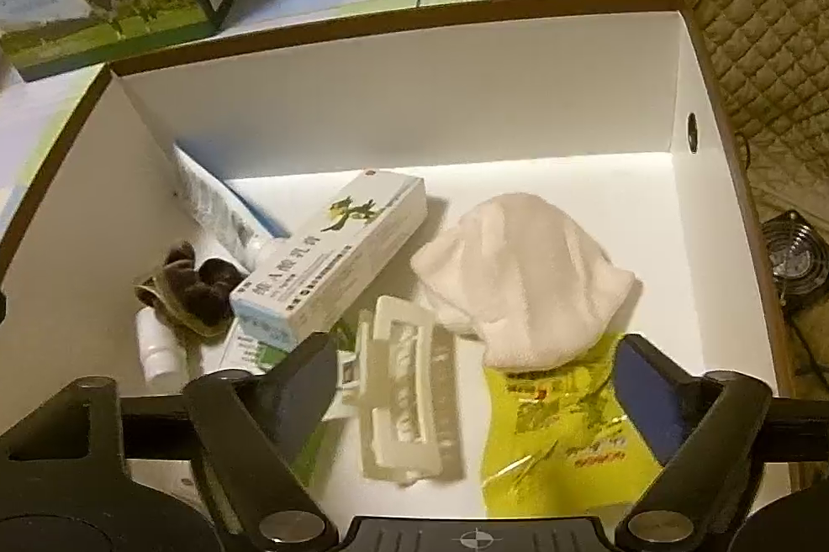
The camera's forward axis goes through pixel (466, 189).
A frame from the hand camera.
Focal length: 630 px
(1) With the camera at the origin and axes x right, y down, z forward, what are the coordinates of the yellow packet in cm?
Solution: (3.6, 10.4, 24.6)
